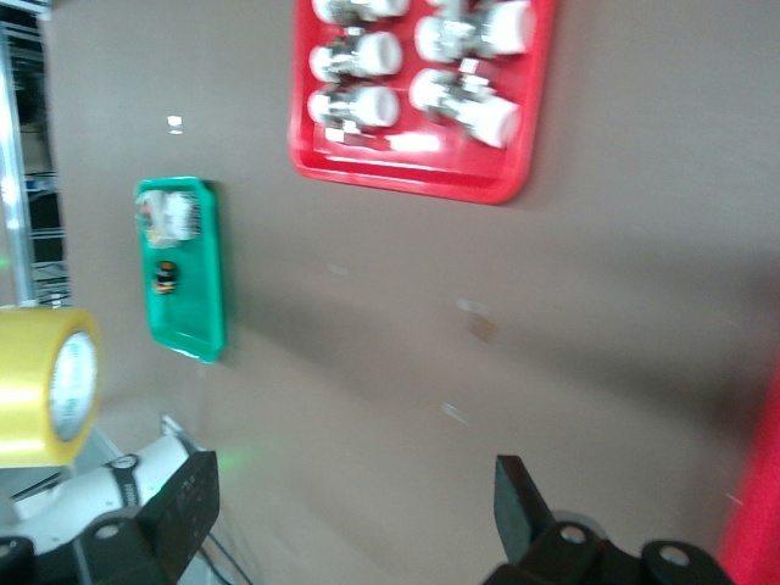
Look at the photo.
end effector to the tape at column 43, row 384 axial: 11 centimeters.
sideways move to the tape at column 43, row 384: Left: 19 centimeters.
